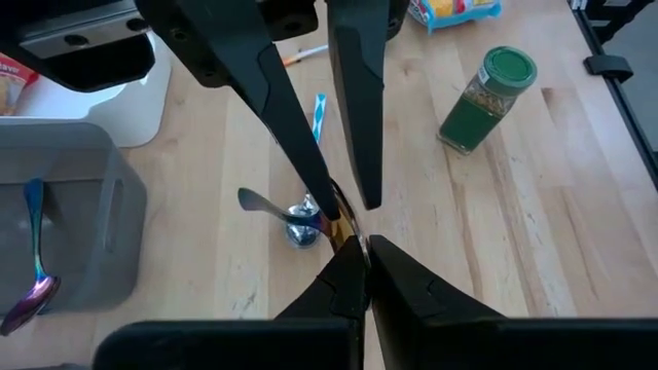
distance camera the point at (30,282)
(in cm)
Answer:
28.2 cm.
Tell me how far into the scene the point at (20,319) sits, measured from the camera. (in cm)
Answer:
20.4 cm.
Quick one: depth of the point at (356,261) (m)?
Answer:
0.084 m.
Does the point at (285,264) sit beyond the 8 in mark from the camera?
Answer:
Yes.
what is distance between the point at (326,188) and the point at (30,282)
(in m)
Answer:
0.326 m.
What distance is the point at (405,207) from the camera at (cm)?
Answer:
33.2 cm.
